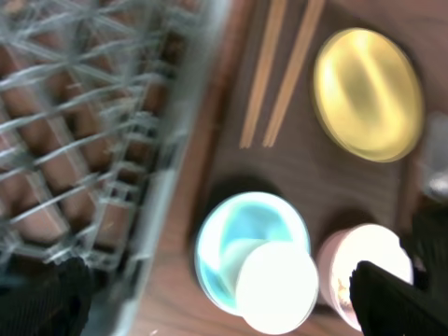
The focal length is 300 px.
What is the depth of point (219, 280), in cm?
31.7
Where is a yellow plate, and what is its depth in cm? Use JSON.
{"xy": [369, 98], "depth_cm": 43.3}
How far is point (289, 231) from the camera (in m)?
0.325
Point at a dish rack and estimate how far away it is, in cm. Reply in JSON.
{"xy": [63, 80], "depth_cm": 29.0}
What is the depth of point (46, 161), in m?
0.279
